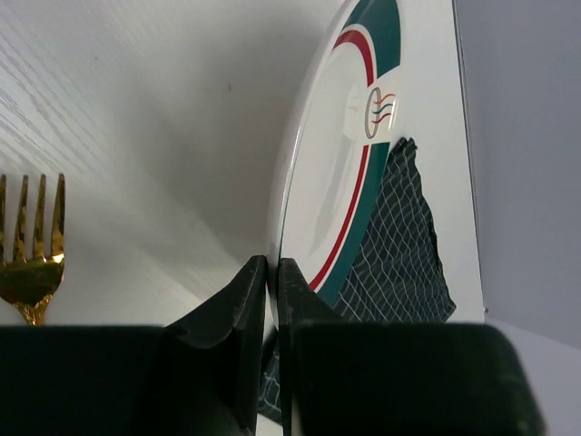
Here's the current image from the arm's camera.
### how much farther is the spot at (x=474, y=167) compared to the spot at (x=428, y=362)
54.9 centimetres.

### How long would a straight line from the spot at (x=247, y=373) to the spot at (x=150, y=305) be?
12.4 centimetres.

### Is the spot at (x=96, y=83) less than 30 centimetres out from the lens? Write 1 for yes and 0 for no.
1

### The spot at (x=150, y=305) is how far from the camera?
20.1 centimetres.

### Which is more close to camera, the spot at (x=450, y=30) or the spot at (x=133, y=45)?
The spot at (x=133, y=45).

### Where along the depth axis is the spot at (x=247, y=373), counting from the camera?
9.7 centimetres.

